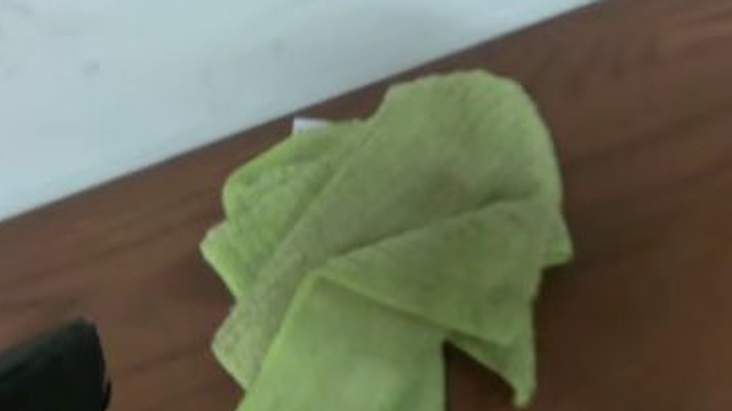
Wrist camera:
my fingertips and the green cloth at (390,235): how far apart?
about 20.1 cm
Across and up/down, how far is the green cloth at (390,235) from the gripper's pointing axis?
1.3 cm left, then 9.1 cm down
